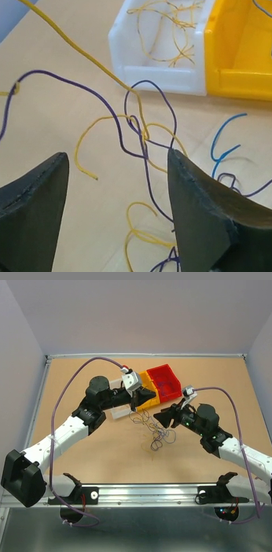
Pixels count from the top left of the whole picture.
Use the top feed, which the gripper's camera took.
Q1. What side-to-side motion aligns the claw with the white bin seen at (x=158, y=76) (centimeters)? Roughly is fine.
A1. About 4 centimeters right, I think.

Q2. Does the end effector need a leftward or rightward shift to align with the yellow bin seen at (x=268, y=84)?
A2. It's right for the yellow bin seen at (x=268, y=84).

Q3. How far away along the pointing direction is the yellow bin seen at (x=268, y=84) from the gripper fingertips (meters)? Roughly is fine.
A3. Approximately 0.13 meters.

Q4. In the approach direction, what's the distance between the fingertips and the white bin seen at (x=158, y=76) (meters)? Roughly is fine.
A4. Estimated 0.18 meters.

